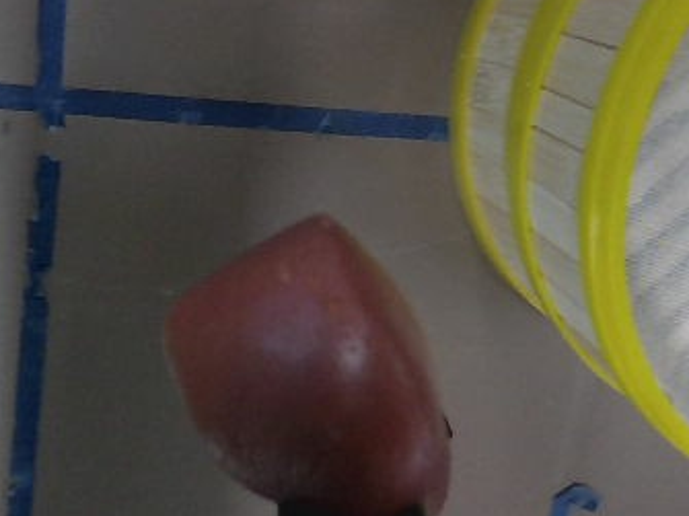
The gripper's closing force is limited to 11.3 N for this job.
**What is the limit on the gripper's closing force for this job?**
The closing force is limited to 11.3 N.

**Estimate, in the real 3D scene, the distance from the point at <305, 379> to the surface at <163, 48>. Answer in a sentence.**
A string stretched from the point at <305, 379> to the surface at <163, 48> would measure 22.9 centimeters.

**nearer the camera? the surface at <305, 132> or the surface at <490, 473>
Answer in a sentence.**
When the surface at <305, 132> and the surface at <490, 473> are compared by distance to the camera, the closer is the surface at <305, 132>.

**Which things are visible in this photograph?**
Reddish-brown rounded object, yellow-ringed round item, blue strips, flat surface

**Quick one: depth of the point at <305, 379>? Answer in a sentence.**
In camera coordinates, the point at <305, 379> has a depth of 15.3 centimeters.

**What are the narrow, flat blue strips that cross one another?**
Strips of adhesive tape

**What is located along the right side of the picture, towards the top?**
It is a round, pale-sided item with several bright bands around it, resembling a basket or sieve.

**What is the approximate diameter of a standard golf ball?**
A standard golf ball is approximately 43 millimetres in diameter.

